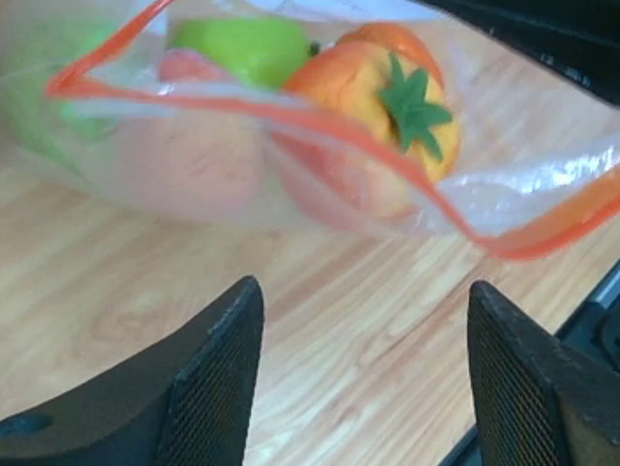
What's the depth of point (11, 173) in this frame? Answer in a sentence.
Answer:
Seen from the camera, point (11, 173) lies at a depth of 0.330 m.
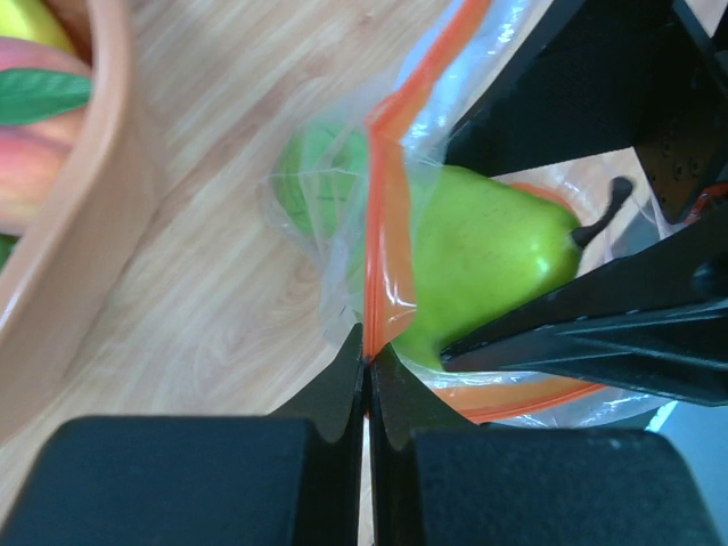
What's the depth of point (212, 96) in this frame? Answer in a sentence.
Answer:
Seen from the camera, point (212, 96) lies at a depth of 0.296 m.
